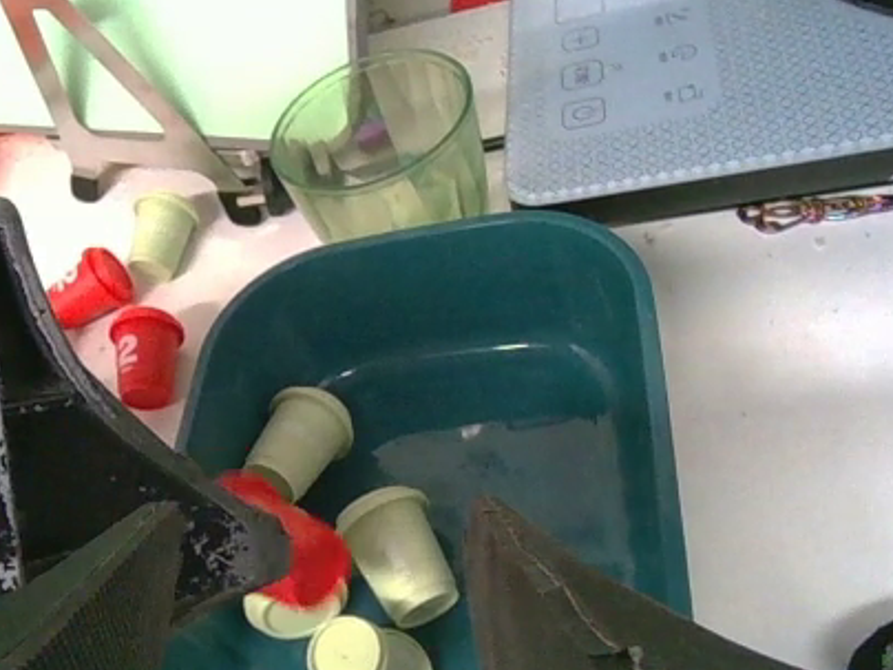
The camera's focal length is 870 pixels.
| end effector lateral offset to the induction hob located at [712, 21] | right: 16.9 centimetres |
